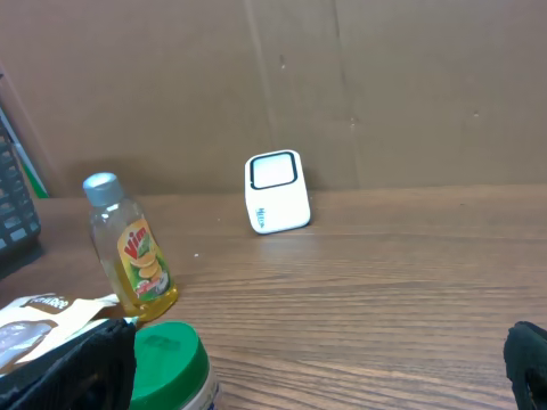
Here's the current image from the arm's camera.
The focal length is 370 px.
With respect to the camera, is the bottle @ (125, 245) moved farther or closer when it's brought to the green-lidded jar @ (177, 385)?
closer
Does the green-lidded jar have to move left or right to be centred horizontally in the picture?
right
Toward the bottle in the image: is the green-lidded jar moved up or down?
up
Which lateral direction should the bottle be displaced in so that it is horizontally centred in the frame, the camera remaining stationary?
right
